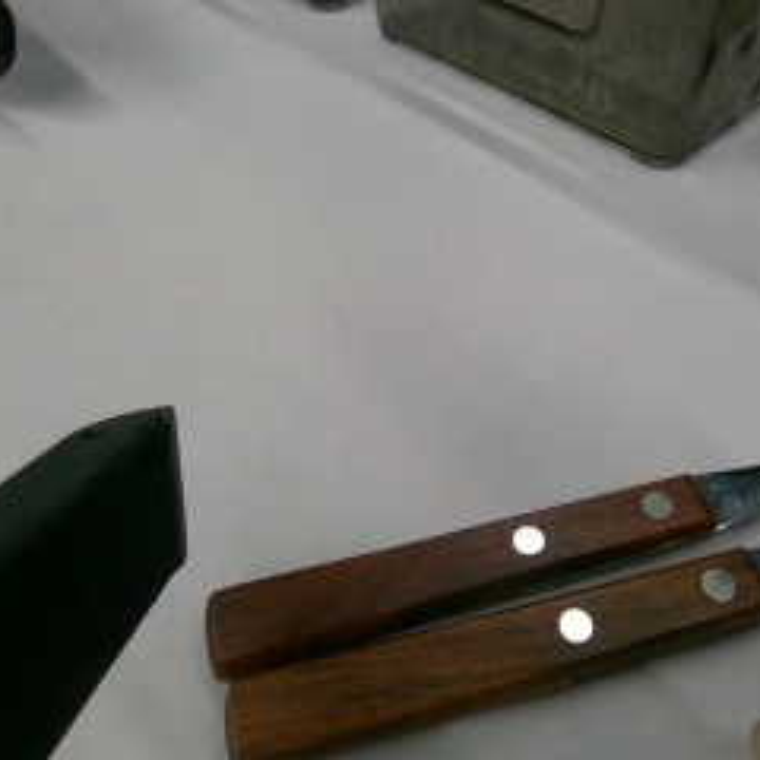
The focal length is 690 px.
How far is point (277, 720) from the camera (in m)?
0.110
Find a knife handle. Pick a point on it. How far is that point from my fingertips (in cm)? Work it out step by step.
Where the fingertips would meet: at (493, 420), depth ≈ 11.2 cm
Knife handle: at (292, 615), depth ≈ 12.1 cm
Ahead = object depth - fingertip depth = 12.1 - 11.2 = 0.9 cm
Right of the fingertips ≈ -3.5 cm
Down from the fingertips ≈ 3.5 cm
Straight-line distance = √(ahead² + right² + down²) = √(0.9² + (-3.5)² + 3.5²) = 5.0 cm
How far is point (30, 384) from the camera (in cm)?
17.4
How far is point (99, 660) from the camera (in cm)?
6.7
